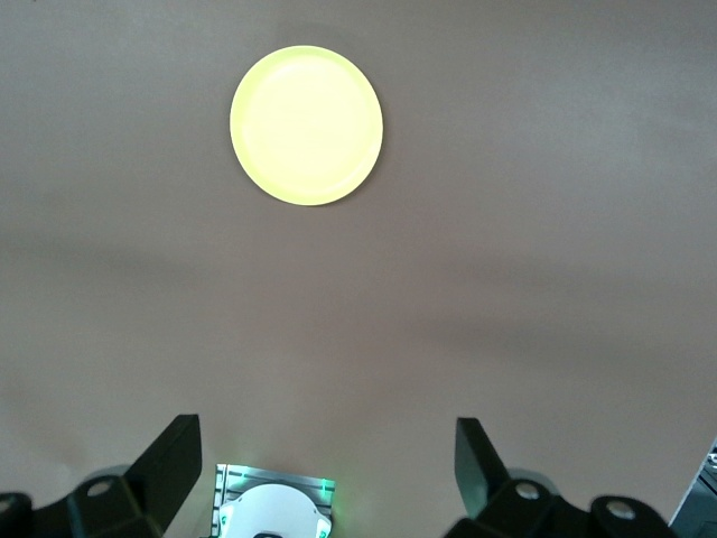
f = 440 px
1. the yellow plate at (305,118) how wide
0.186 m
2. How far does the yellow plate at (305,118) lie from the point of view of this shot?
0.535 m
